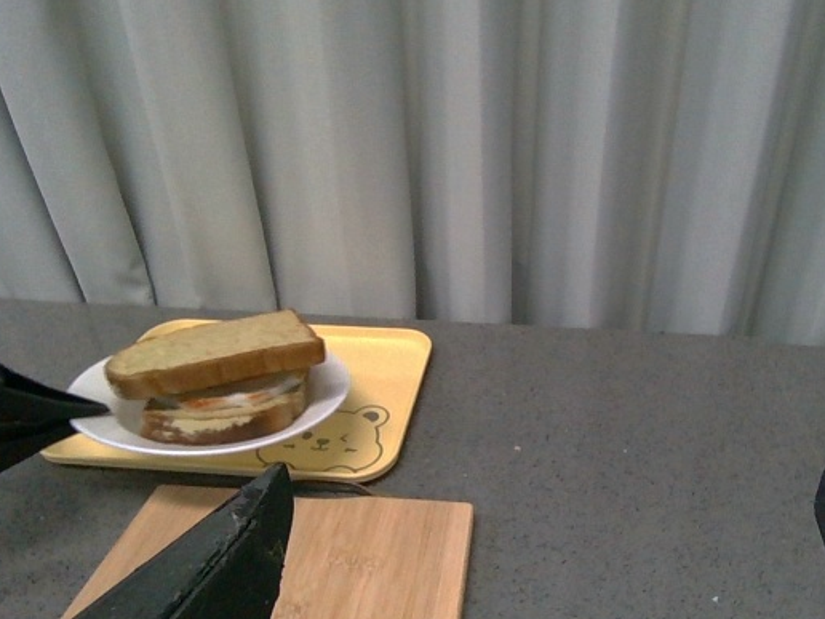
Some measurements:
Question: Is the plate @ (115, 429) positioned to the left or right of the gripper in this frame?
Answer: Left

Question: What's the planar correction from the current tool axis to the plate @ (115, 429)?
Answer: 27.0 centimetres left, 20.8 centimetres down

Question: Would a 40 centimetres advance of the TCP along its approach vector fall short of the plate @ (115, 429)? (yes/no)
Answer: No

